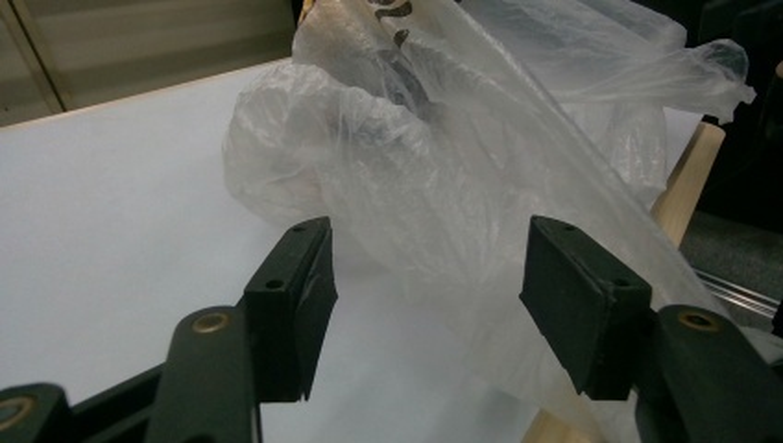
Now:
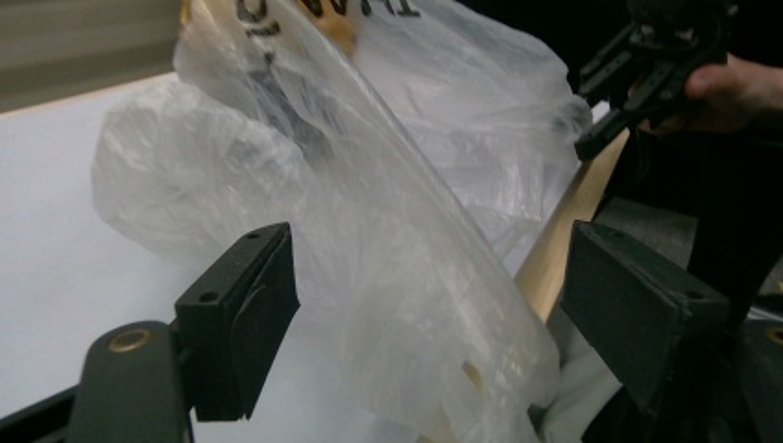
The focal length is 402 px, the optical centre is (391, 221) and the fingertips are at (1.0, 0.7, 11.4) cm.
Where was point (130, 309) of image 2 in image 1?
[242, 279]
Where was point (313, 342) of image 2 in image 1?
[436, 316]
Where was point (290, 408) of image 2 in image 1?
[401, 381]
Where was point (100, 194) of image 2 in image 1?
[231, 170]
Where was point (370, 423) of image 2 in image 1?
[482, 394]
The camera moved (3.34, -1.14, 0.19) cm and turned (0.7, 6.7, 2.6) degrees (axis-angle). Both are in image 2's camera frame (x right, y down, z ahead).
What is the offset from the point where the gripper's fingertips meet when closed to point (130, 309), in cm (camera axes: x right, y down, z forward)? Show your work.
Match in image 1: (242, 279)
Lens distortion: small
Corrected for the turn = (242, 279) rotated by (-0.7, -6.7, -2.6) degrees = (189, 295)
Shift in x = 189 - 130 = 59 px
Pixels from centre = 189 - 391 = -202 px
Depth = (focal length × move right - pixels from centre × move ahead) / shift = (402 × 3.34 - (-202) × 0.19) / 59 = (1342.68 - (-38.38)) / 59 = 1381.06 / 59 = 23.4 cm
Right of the camera ≈ -15.4 cm
Down from the camera ≈ 5.1 cm
From the fingertips = (right, down, depth) - fingertips = (-15.4, 5.1, 23.4) - (1.0, 0.7, 11.4) = (-16.4, 4.4, 12.0) cm
If I closed now, would that point be between the fingertips? no
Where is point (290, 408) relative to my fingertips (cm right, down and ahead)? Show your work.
Match in image 1: (401, 381)
Lens distortion: small
Corrected for the turn = (401, 381) rotated by (-0.7, -6.7, -2.6) degrees = (361, 388)
Shift in x = 361 - 290 = 71 px
Pixels from centre = 361 - 391 = -30 px
Depth = (focal length × move right - pixels from centre × move ahead) / shift = (402 × 3.34 - (-30) × 0.19) / 71 = (1342.68 - (-5.7)) / 71 = 1348.38 / 71 = 19.0 cm
Right of the camera = (x - centre x) × depth / focal length = (290 - 391) × 19.0 / 402 = -4.8 cm
Down from the camera = (y - centre y) × depth / focal length = (408 - 221) × 19.0 / 402 = 8.8 cm
From the fingertips = (right, down, depth) - fingertips = (-4.8, 8.8, 19.0) - (1.0, 0.7, 11.4) = (-5.8, 8.1, 7.6) cm
If I closed now, would that point be between the fingertips? no
